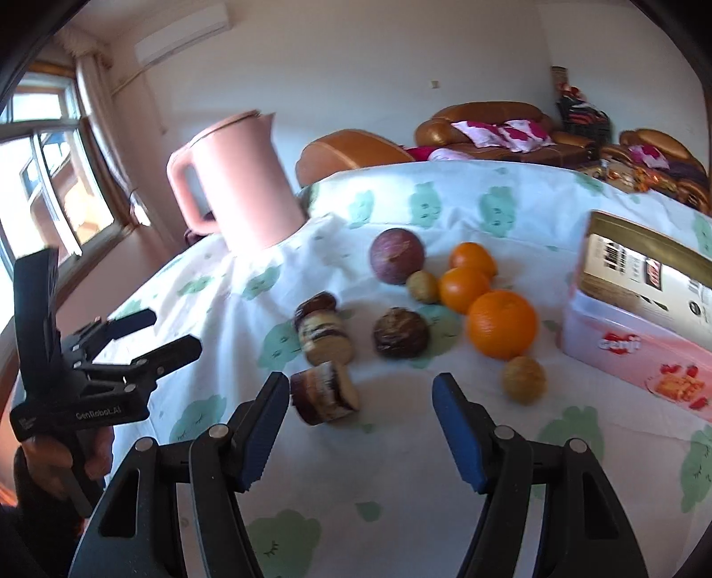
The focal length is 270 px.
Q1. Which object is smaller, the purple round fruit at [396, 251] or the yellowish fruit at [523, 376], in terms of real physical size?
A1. yellowish fruit

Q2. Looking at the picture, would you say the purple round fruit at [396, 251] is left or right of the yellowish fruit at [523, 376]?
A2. left

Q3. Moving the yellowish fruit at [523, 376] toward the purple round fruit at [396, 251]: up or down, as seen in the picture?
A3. up

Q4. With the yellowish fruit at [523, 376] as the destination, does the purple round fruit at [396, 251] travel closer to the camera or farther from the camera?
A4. closer

